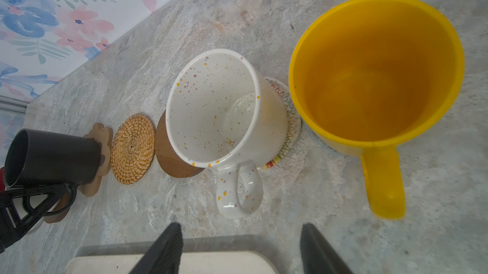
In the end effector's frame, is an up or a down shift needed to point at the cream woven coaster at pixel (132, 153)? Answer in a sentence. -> The gripper should go down.
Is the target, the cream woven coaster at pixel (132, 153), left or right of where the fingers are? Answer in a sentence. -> The answer is left.
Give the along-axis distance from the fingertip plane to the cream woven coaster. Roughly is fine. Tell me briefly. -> Close to 22 centimeters.
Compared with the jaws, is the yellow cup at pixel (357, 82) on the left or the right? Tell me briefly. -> Should be right.
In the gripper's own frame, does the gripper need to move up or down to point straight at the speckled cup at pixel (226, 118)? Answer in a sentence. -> Move down.
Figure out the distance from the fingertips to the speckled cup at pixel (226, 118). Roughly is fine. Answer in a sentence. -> It's 17 centimeters.
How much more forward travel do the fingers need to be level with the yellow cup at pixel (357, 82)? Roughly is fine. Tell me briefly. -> Close to 13 centimeters.
